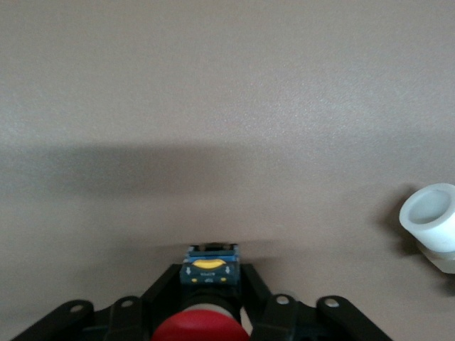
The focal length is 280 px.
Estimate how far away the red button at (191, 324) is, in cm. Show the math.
Actual size ~ 2.9 cm
Edge pixels: (161, 324), (240, 324)
Size in pixels = 240 - 161 = 79 px
Distance from the camera = focal length * actual size / size in pixels = 280 * 2.9 / 79 = 10.3 cm
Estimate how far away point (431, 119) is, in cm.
16.9
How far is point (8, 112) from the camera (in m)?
0.16
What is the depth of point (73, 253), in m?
0.17
